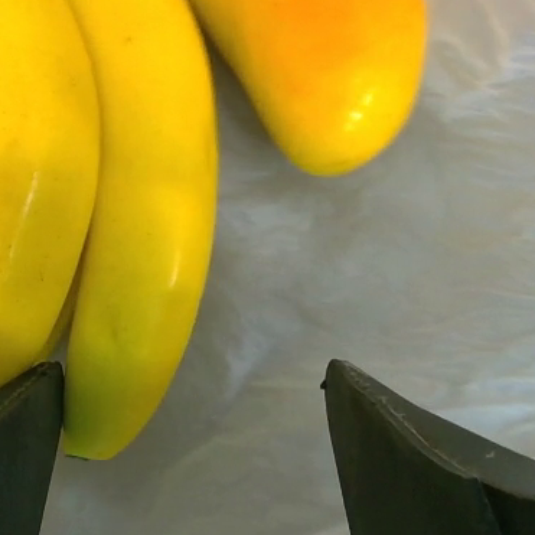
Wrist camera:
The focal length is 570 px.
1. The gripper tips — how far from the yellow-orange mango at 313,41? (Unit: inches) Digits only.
3.6
